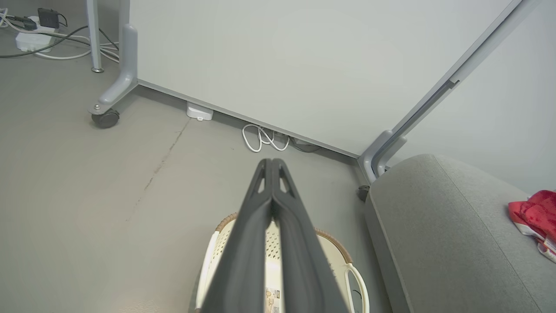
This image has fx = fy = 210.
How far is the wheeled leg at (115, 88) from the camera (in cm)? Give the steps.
True size ≈ 28.2 cm
Edges: (99, 126), (137, 38)
Apparent size = √((137 - 99)² + (126 - 38)²) = 96 px
Depth = focal length · true size / apparent size = 210 · 28.2 / 96 = 61.7 cm
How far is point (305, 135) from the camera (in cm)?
85.7
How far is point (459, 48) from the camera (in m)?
0.64
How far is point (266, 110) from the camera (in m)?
0.78
